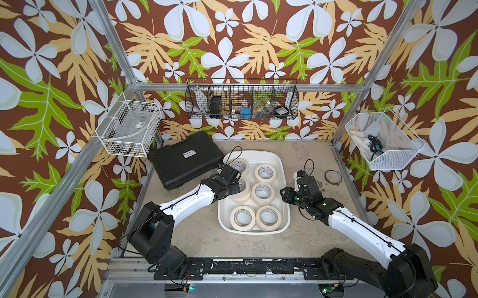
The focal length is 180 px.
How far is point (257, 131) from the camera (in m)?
1.222
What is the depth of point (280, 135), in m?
1.258
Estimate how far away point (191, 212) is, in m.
0.528
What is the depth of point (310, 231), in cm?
86.0
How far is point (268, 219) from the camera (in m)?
0.884
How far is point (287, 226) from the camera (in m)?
0.784
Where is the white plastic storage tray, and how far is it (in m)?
(261, 206), 0.868 m
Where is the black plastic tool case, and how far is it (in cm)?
(182, 161), 105.1 cm
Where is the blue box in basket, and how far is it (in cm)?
(246, 113), 96.9 cm
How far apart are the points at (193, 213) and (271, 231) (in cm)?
39.6
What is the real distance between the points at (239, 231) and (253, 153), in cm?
45.2
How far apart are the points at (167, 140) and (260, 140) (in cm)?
65.0
